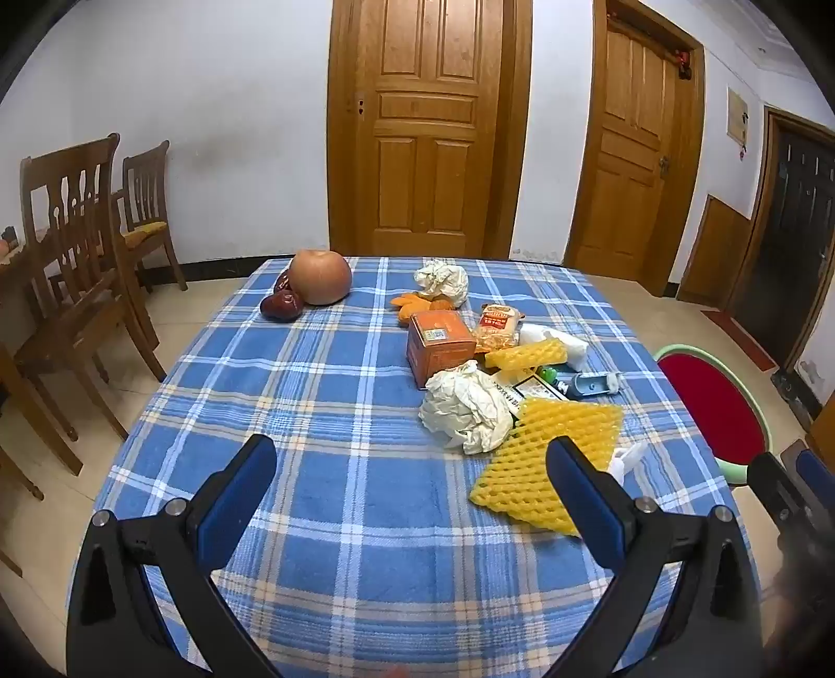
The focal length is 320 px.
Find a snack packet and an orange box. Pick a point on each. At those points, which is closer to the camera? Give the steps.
Snack packet: pixel (494, 333), depth: about 29.7 cm
Orange box: pixel (439, 342), depth: about 24.1 cm
Comparison: 24.1 < 29.7
Closer to the camera: orange box
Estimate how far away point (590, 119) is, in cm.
119.6
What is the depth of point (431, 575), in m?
0.15
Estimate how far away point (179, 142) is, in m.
1.13
